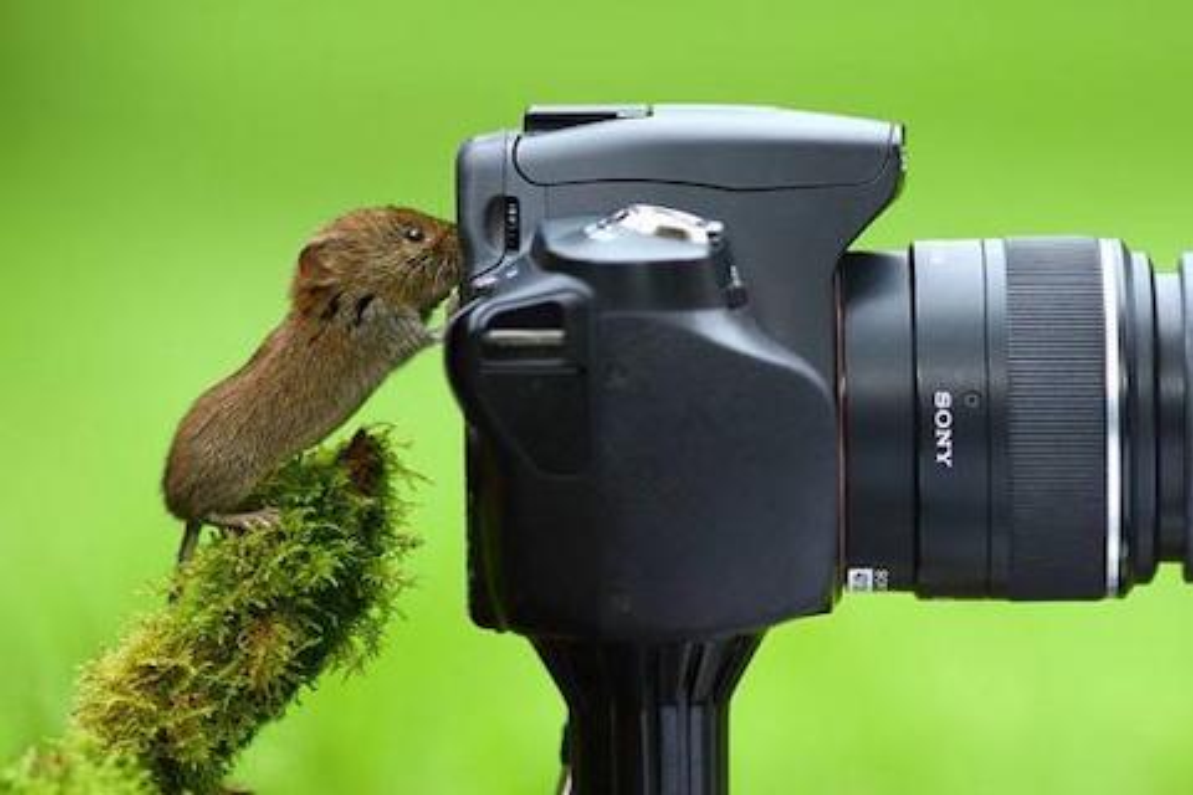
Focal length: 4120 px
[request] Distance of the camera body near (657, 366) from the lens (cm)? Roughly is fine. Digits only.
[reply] 74
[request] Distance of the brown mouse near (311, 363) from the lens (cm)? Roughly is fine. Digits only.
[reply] 85
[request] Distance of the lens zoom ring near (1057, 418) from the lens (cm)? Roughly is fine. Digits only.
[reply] 79
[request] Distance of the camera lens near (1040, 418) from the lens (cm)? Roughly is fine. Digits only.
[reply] 79
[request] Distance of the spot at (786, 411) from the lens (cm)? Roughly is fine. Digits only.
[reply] 75
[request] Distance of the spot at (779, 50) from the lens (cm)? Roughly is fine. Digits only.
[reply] 111
